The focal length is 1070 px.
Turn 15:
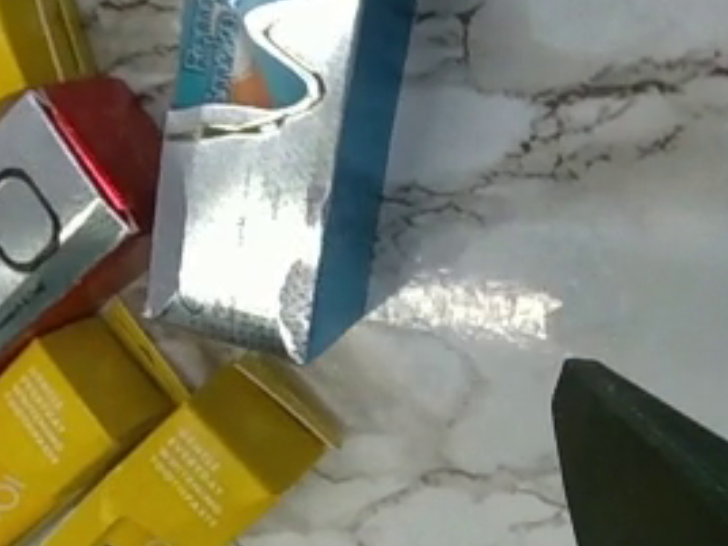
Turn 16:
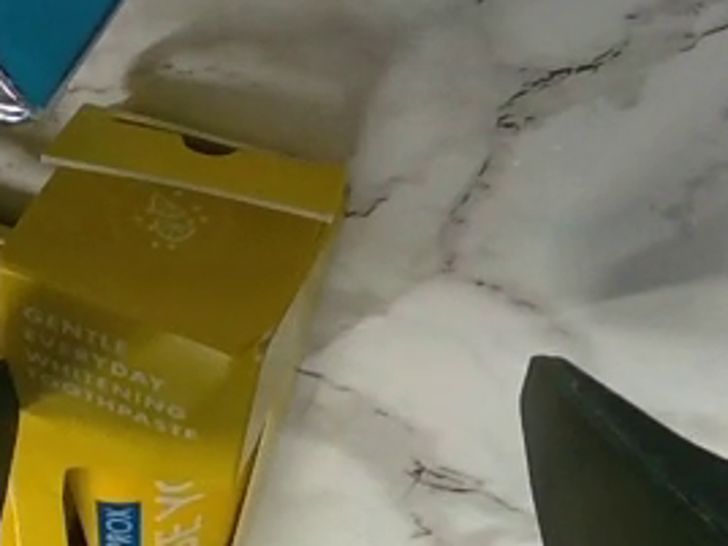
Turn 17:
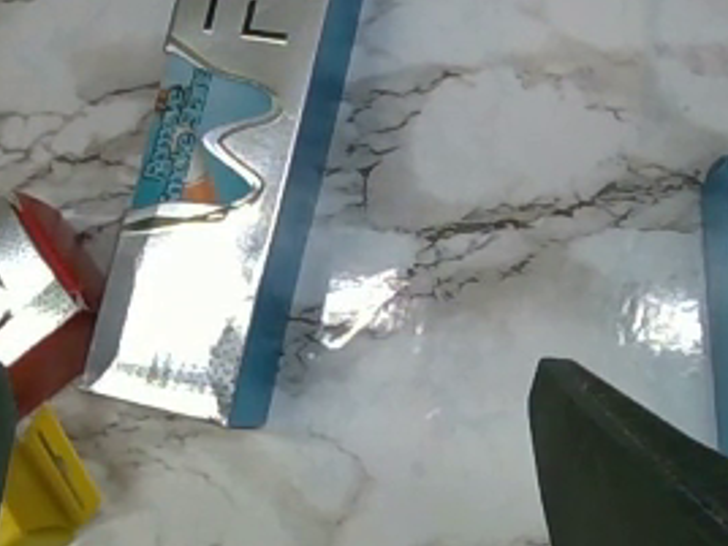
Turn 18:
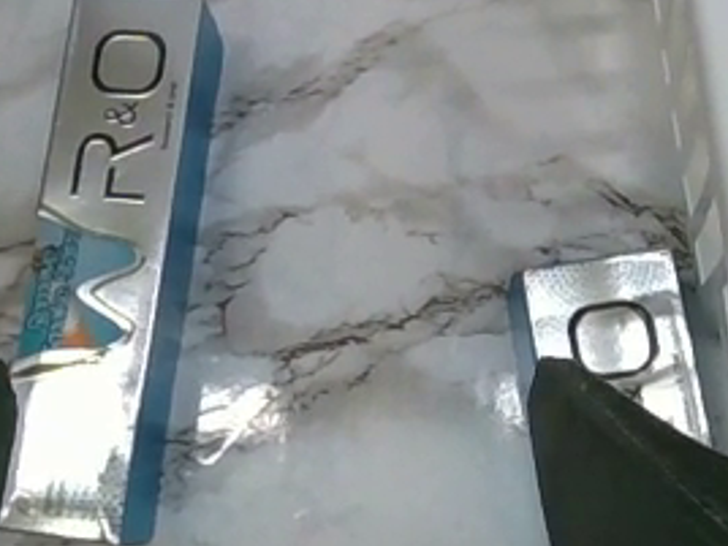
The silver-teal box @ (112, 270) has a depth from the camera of 34.6cm.
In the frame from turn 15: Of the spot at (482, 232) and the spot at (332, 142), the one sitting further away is the spot at (482, 232).
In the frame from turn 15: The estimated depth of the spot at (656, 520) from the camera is 11.0cm.
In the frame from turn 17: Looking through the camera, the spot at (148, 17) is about 35.6cm away.
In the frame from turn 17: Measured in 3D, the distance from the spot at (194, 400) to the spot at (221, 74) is 9.4cm.
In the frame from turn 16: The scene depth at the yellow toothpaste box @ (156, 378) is 13.7cm.
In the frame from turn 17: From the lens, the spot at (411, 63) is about 33.7cm away.
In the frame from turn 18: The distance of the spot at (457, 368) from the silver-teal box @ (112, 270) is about 12.1cm.
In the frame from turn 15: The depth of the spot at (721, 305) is 25.9cm.
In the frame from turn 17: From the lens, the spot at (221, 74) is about 30.6cm away.
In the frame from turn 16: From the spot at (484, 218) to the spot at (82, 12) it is 6.7cm.
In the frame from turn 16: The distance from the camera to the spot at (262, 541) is 24.0cm.
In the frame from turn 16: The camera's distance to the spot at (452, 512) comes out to 21.1cm.
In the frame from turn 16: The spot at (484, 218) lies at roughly 15.1cm from the camera.
